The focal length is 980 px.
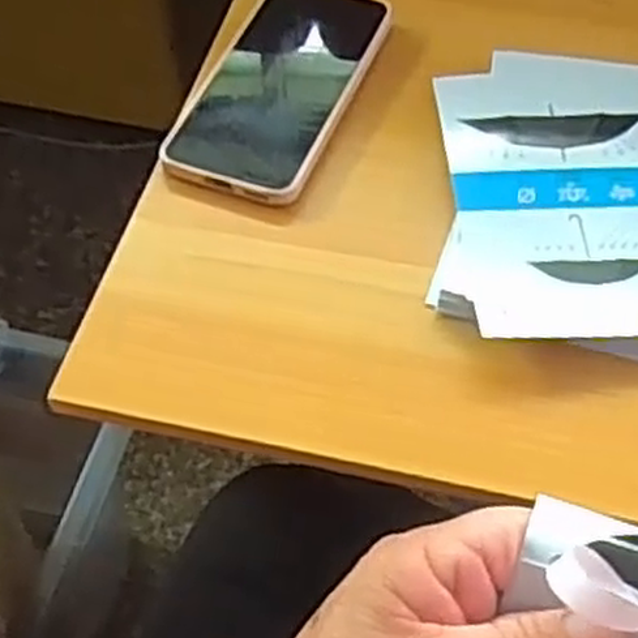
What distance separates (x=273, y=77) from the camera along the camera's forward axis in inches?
21.70

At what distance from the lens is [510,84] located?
1.783ft

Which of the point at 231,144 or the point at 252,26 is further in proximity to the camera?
the point at 252,26

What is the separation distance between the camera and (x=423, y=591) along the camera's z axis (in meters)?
0.238

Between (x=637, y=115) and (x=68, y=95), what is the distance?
3.104 ft

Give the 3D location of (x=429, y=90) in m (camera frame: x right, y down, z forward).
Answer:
(0.062, -0.127, 0.554)

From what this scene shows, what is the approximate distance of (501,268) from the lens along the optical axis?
18.18 inches

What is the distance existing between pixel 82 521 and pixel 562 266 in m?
0.420

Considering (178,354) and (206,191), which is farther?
(206,191)

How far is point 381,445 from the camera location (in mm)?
455

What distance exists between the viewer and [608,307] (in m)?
0.447

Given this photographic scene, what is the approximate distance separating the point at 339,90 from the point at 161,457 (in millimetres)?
610

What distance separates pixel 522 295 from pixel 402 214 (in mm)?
84

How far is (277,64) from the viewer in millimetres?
556

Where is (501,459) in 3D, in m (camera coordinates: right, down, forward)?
(0.085, 0.065, 0.448)

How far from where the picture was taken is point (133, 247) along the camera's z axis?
0.488 metres

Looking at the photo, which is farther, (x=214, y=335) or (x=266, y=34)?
(x=266, y=34)

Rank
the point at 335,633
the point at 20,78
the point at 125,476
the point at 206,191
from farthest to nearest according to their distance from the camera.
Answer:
the point at 20,78, the point at 125,476, the point at 206,191, the point at 335,633

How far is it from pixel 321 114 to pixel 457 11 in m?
0.121

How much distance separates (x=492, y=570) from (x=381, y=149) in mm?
322

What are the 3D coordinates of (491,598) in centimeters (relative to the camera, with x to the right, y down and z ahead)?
(4.4, 7.1, 24.5)

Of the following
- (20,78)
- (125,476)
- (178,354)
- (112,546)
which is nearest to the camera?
(178,354)

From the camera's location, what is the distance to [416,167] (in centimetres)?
52.0
